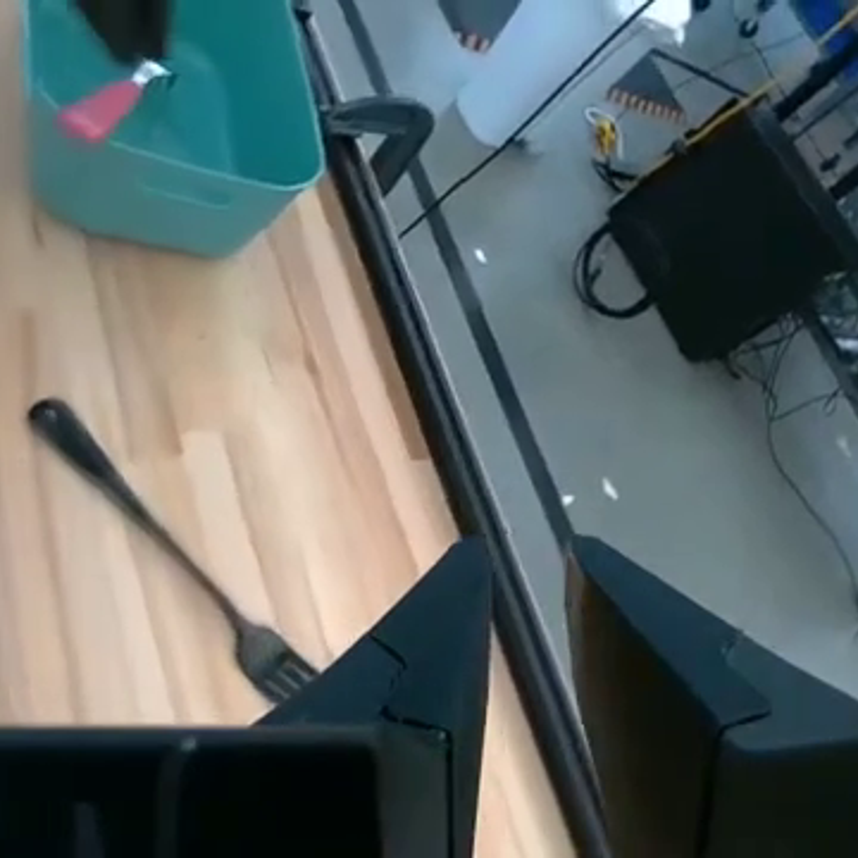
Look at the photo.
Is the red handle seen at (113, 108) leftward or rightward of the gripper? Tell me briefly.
Left for the red handle seen at (113, 108).
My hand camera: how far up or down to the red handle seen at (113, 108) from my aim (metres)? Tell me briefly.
0.073 metres up in the wrist view.
